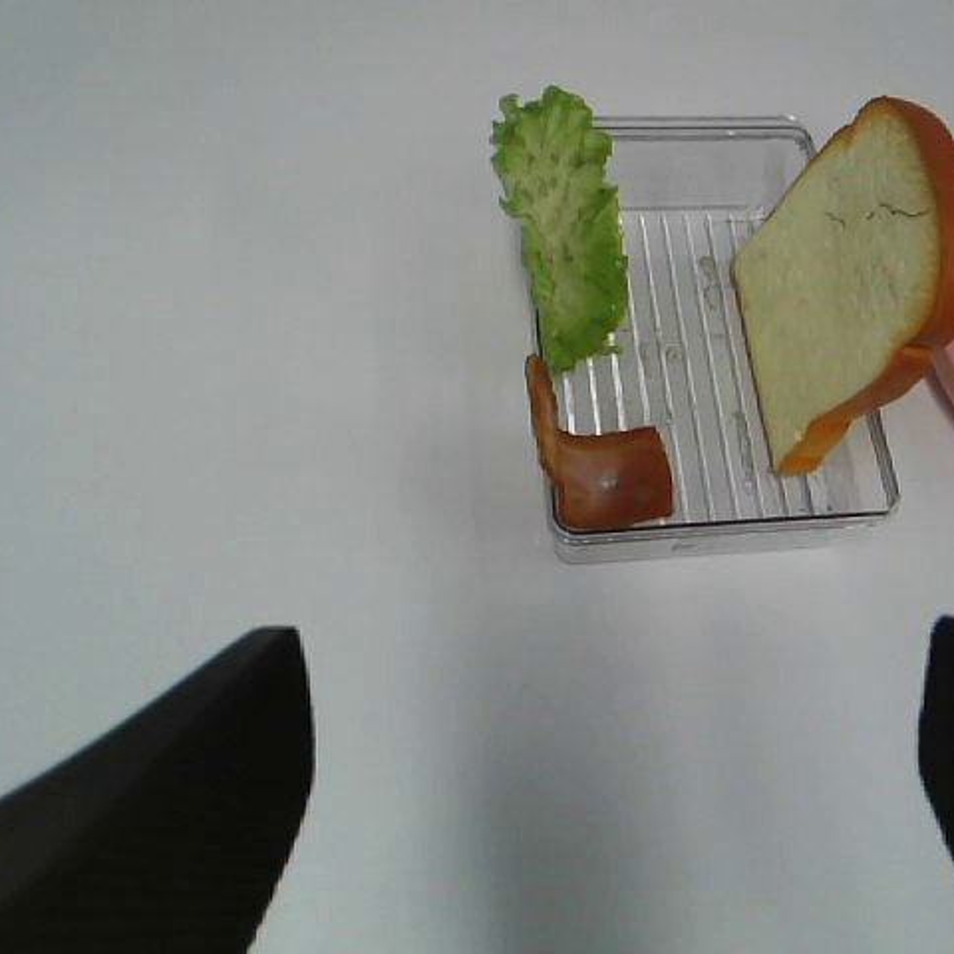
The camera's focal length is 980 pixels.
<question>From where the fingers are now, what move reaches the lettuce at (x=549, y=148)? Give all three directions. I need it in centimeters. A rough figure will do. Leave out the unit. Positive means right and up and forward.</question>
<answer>(-2, +4, +31)</answer>
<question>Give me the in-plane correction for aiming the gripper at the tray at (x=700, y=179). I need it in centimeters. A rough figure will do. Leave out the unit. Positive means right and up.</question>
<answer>(+5, +2)</answer>
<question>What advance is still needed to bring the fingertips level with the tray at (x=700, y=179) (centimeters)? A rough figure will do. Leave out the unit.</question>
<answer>37</answer>
